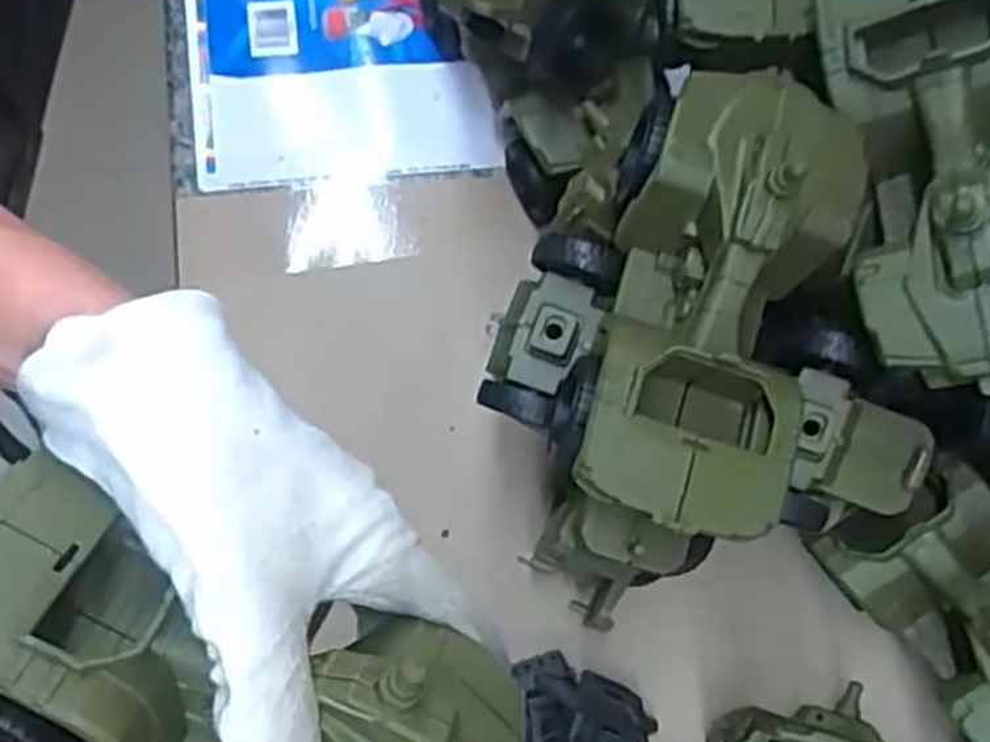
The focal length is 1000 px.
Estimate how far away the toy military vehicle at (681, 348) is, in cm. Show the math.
Opposite edges: (752, 74), (604, 625)
Real span ≈ 21.6 cm
Apparent span = √((752 - 604)² + (625 - 74)²) = 571 px
Distance from the camera = focal length × real span / apparent span = 1000 × 21.6 / 571 = 37.8 cm
